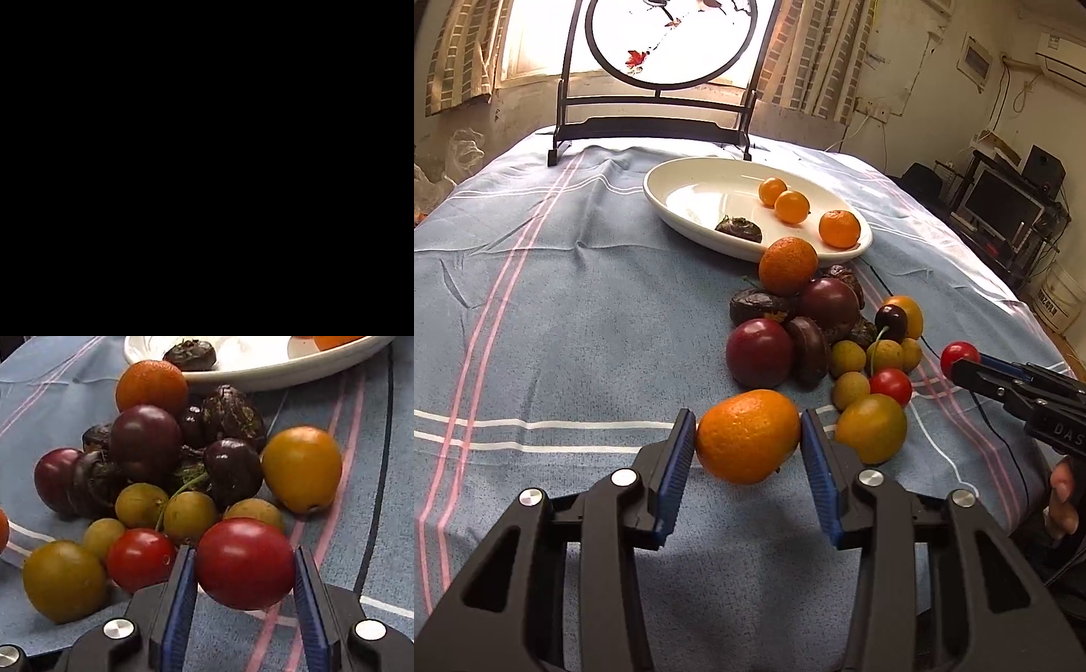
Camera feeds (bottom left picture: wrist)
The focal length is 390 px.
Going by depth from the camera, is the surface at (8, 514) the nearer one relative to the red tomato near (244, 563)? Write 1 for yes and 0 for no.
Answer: 0
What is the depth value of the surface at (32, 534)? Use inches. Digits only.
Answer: 8.9
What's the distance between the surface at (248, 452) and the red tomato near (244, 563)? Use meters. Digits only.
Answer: 0.068
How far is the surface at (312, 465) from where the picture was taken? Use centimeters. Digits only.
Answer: 16.0
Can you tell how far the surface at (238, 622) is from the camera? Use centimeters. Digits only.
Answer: 14.7
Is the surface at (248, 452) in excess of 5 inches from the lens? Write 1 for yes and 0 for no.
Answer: 1
